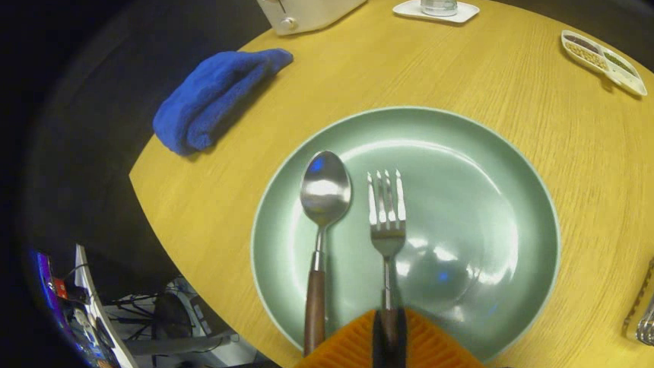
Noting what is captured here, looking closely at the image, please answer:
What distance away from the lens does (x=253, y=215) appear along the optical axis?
0.721 ft

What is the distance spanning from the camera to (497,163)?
142 mm

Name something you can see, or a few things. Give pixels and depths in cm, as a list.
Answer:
- fork (386,214): 16.3 cm
- spoon (324,195): 18.5 cm
- green plate (500,160): 13.9 cm
- round wooden table (583,130): 14.4 cm
- folded blue cloth (215,96): 25.8 cm

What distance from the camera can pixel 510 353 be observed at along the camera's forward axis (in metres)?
0.10

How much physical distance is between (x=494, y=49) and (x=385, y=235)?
314 mm

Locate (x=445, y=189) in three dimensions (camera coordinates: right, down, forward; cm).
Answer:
(8.2, 0.3, 16.1)

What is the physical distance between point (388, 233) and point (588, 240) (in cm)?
16.3

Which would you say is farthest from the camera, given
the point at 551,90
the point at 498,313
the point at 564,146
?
the point at 551,90

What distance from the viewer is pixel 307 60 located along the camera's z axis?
0.32 metres

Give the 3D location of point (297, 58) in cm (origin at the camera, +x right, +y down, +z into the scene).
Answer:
(-5.6, -21.3, 32.9)

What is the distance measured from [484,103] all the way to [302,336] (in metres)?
0.27

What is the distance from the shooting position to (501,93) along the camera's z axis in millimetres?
195

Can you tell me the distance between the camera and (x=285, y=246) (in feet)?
0.60

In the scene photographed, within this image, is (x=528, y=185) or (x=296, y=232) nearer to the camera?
(x=528, y=185)

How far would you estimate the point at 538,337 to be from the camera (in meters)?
0.09

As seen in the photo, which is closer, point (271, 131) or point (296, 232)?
point (296, 232)

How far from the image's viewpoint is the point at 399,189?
16.9 centimetres

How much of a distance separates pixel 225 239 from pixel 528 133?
301mm
